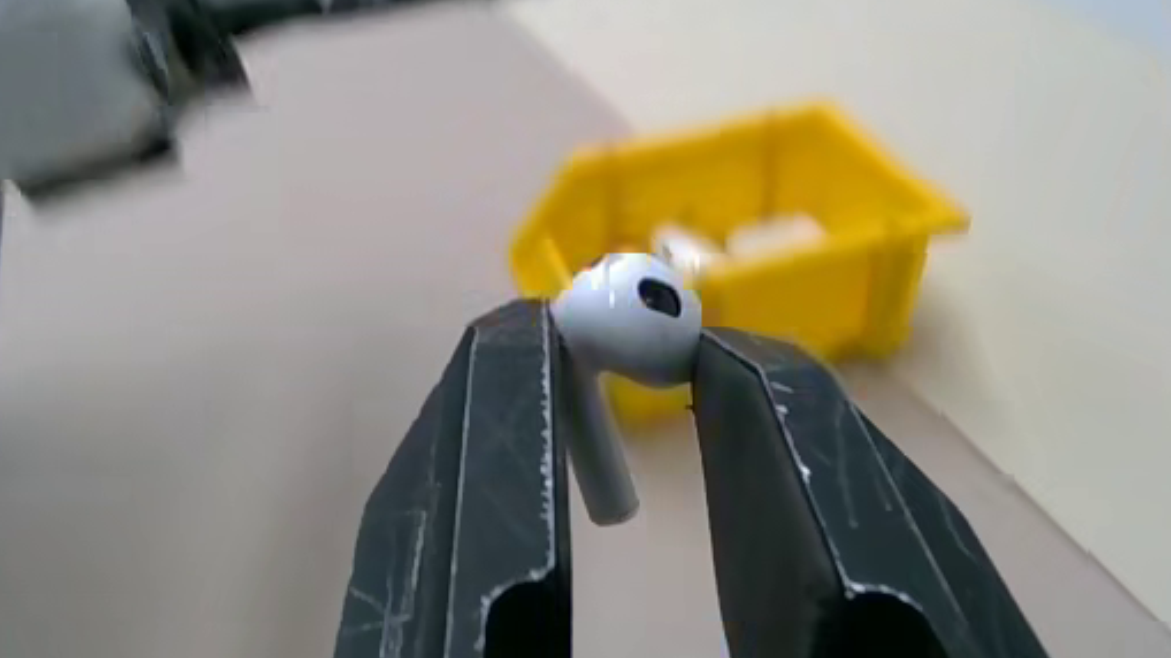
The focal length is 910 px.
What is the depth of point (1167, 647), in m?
0.293
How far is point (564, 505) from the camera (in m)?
0.062
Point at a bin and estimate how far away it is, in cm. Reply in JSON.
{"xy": [760, 208], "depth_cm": 45.0}
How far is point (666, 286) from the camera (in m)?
0.098
